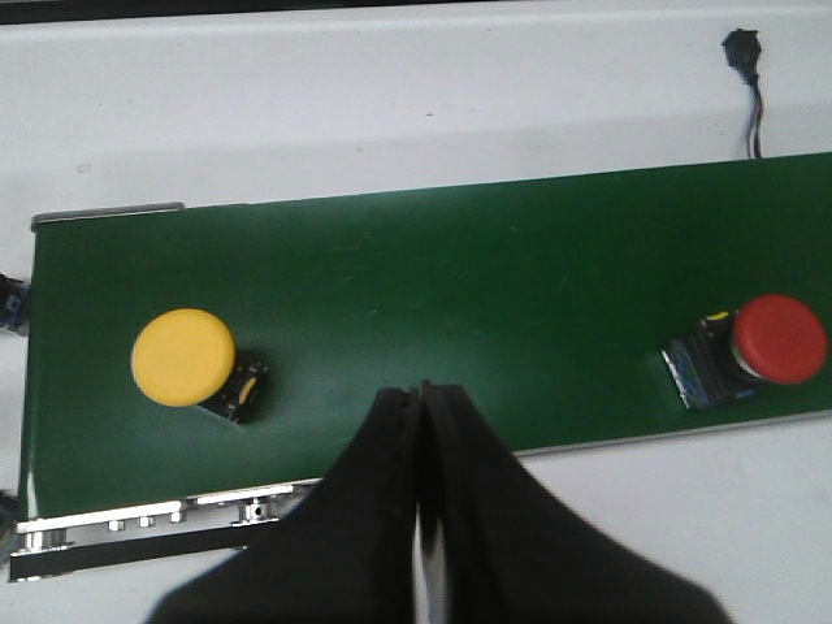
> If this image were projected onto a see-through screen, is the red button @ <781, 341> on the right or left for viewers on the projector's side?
Right
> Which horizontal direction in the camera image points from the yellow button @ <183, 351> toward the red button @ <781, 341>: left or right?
Right
